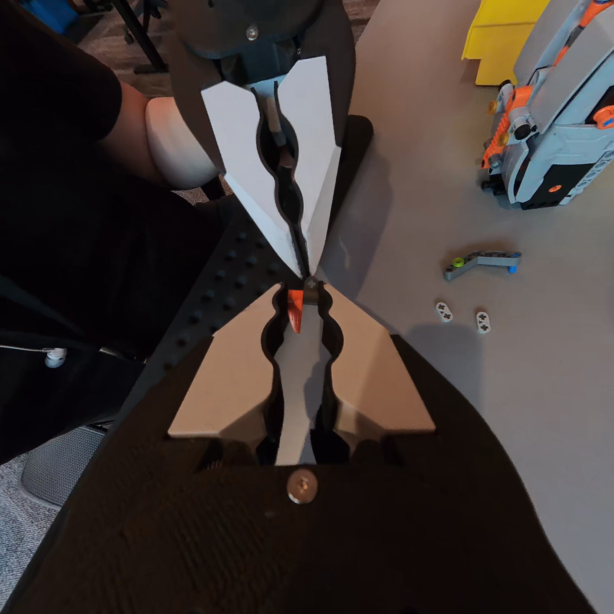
- Along the viewing direction, how far away is the surface at (80,30), in inches? Answer in JSON.
- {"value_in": 105.5}
- Looking at this photo, is the surface at (453,1) or the surface at (378,203) farther from where the picture was taken? Answer in JSON.
- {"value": "surface at (453,1)"}
- checking depth order, the surface at (155,13) or the surface at (282,177) nearer the camera? Answer in JSON.
- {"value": "surface at (282,177)"}
- From the surface at (80,30), how far is the surface at (378,203), in inches? Answer in JSON.
- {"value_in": 173.9}
- Ranking the surface at (308,272) and the surface at (207,392) by distance from the camera, which comes out farther? Answer in JSON.
- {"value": "surface at (308,272)"}
- Please determine how far apart the surface at (308,272) and the surface at (155,13) are. In inches, please. Answer in JSON.
- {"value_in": 137.1}
